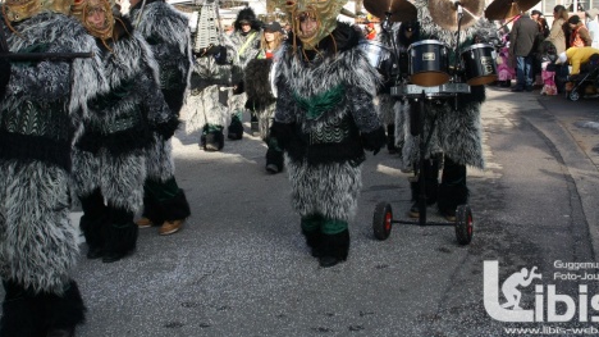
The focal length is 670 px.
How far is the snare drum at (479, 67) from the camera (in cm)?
529.7
